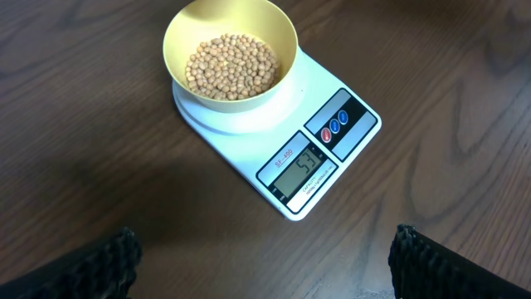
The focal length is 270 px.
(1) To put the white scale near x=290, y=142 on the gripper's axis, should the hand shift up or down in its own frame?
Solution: Down.
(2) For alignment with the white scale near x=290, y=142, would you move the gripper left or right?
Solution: Right.
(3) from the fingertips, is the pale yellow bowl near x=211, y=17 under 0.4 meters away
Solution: Yes.
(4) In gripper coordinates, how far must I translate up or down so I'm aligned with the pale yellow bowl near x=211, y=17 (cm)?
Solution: 7.2 centimeters up.
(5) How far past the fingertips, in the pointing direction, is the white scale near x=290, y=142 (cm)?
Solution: 17.9 centimeters.
